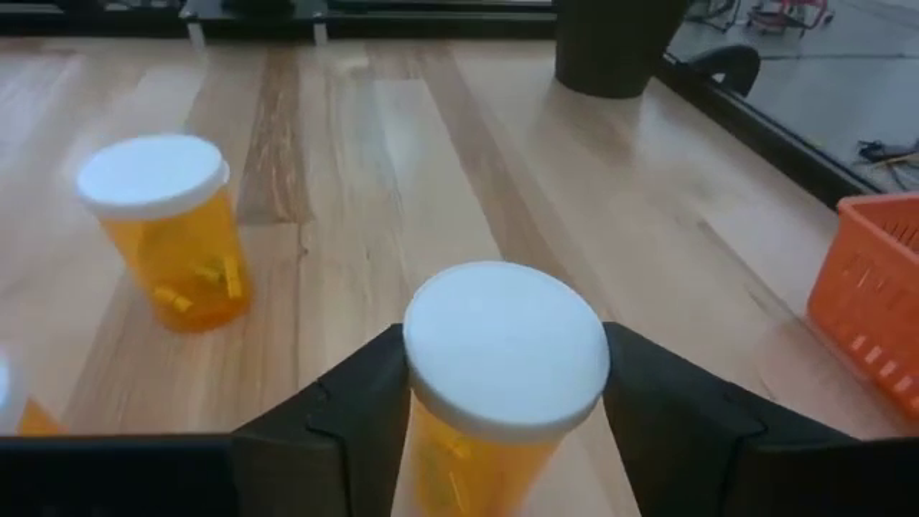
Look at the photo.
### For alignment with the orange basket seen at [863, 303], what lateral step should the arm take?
The left/right gap between the gripper fingers and the orange basket measures 15 centimetres to the right.

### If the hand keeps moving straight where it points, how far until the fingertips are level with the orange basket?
The remaining forward travel before the fingers are even with the orange basket is 8 centimetres.

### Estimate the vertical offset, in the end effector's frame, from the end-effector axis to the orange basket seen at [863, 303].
The up/down offset of the orange basket seen at [863, 303] from the tool axis, in gripper coordinates, is 3 centimetres down.

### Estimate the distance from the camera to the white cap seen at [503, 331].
In this image, the depth of the white cap seen at [503, 331] is roughly 10 centimetres.

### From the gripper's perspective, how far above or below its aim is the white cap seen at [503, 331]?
Aligning the fingers with the white cap seen at [503, 331], as seen in the wrist camera, takes a vertical move of 1 centimetre up.

